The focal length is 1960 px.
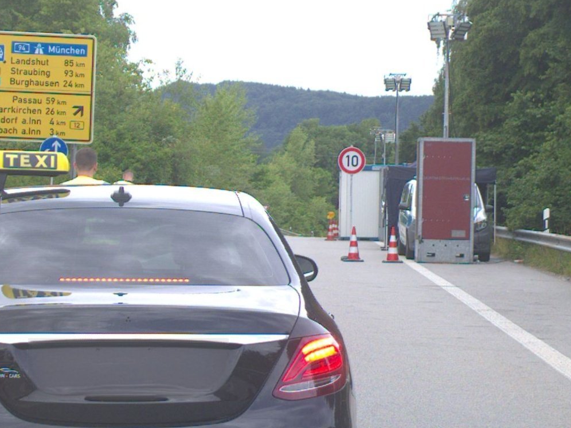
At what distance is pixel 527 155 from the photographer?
59.4 metres

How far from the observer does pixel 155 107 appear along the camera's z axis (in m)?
62.7

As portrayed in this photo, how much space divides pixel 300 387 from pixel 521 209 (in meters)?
42.6

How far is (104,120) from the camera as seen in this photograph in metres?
52.9

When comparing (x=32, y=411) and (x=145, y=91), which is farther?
(x=145, y=91)

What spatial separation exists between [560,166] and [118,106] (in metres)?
18.9

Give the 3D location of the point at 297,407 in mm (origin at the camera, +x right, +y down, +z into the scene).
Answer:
(43, 678, 6950)

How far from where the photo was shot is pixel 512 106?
61508mm

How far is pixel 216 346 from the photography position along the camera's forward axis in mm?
6915

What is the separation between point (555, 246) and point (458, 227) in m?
2.13

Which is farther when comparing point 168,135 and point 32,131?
point 168,135

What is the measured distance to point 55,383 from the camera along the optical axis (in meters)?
6.70

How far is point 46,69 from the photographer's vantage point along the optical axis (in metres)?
52.7

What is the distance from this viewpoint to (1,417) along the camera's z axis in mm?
6874

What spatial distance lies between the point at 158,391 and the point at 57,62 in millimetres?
46258

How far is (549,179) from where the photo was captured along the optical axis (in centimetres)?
4855

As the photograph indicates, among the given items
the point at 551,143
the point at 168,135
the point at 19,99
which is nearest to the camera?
the point at 19,99

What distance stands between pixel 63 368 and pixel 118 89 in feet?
186

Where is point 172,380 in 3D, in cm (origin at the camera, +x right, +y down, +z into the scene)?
(-40, 59, 694)

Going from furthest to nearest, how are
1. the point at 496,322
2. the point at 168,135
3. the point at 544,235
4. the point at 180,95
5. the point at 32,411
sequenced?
1. the point at 180,95
2. the point at 168,135
3. the point at 544,235
4. the point at 496,322
5. the point at 32,411

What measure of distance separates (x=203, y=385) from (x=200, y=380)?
0.11 meters

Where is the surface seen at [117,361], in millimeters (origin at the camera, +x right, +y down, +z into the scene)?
(-593, 518, 6946)
